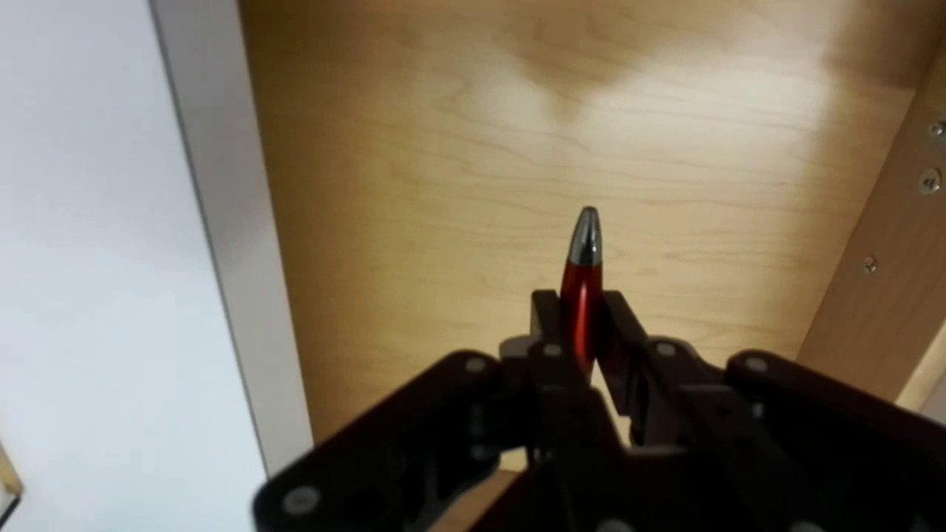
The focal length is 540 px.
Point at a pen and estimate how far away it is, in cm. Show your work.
Pixel: (582, 284)
Endpoints: (560, 287), (602, 291)
Span in the image = √((602 − 560)² + (291 − 287)²) = 42 px
Physical span ≈ 1.2 cm
Depth = focal length × physical span / span in the image = 540 × 1.2 / 42 = 15.4 cm
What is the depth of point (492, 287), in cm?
34.9
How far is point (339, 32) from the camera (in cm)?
27.7
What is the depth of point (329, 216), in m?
0.335
